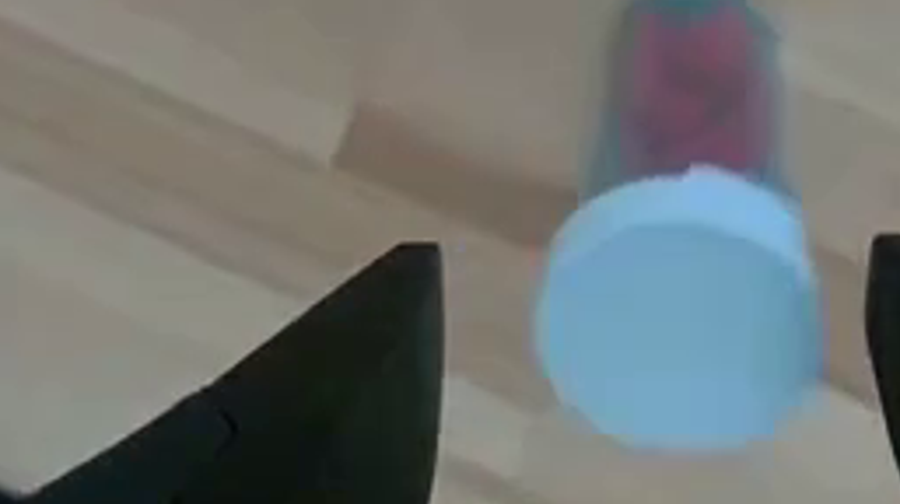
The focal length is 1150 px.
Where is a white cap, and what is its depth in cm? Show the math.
Position in the image: (684, 344)
Endpoints: (537, 309), (817, 309)
Size in the image = 817 - 537 = 280 px
Physical size ≈ 2.4 cm
Distance from the camera = focal length · physical size / size in the image = 1150 · 2.4 / 280 = 9.9 cm
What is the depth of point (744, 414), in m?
0.100
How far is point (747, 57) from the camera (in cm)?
13.9
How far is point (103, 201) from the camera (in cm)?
18.8
